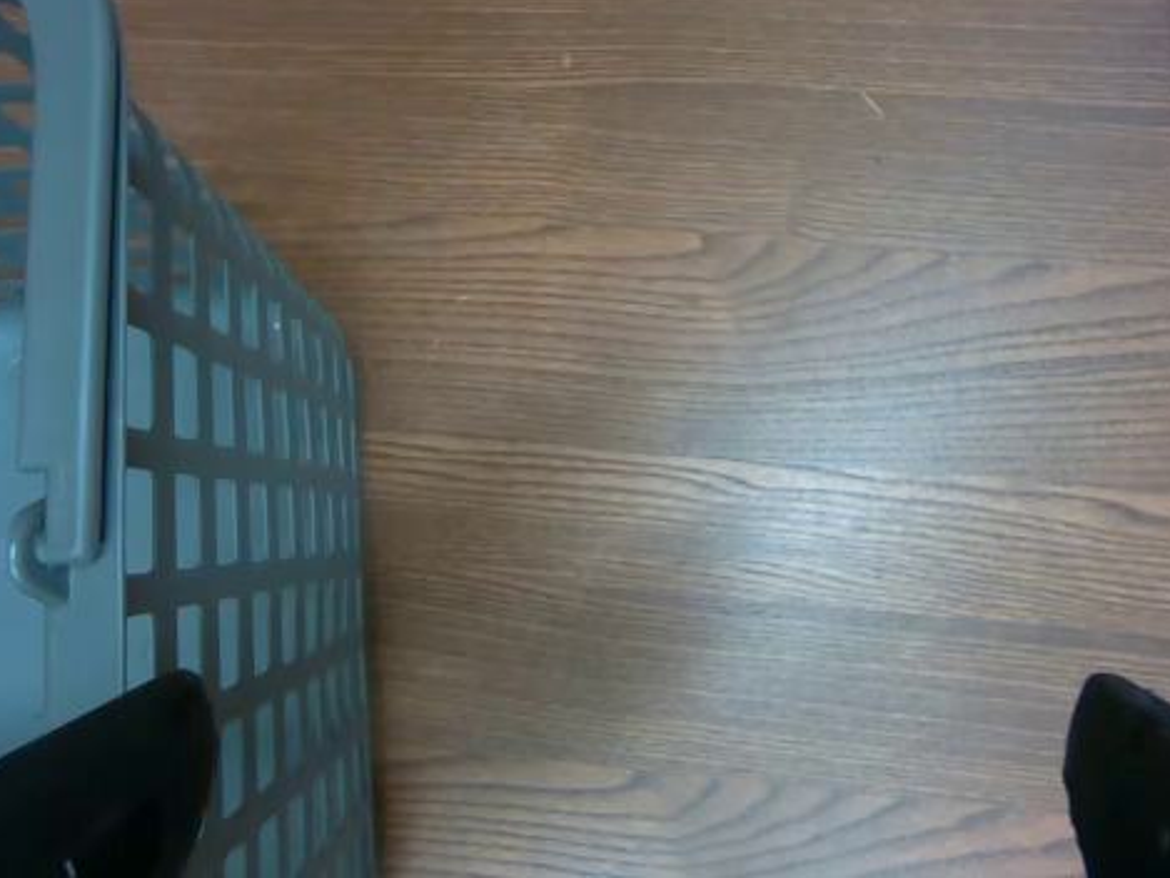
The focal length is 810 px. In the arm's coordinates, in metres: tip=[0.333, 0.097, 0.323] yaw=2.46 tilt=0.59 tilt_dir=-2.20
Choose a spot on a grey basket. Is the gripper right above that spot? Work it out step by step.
Grey basket: at (96, 457)
Going straight down, the gripper lands at: (648, 583)
Offset right in the picture ≈ -0.109 m
Offset up in the picture ≈ 0.036 m
Picture right, in the arm's axes = (cos(yaw), sin(yaw)) = (cos(2.46), sin(2.46)) = (-0.777, 0.630)
Picture up, in the arm's axes = (-sin(yaw), cos(yaw)) = (-0.630, -0.777)
Move = offset right · picture right + offset up · picture up = -0.109 · (-0.777, 0.630) + 0.036 · (-0.630, -0.777) = (0.062, -0.097) m
Target = tip + move = (0.333, 0.097) + (0.062, -0.097) = (0.395, 0.000) m
Distance to move = √(0.062² + (-0.097)²) = 0.115 m
Lined up (within 0.02 m)? 0.115 ≥ 0.02, so no
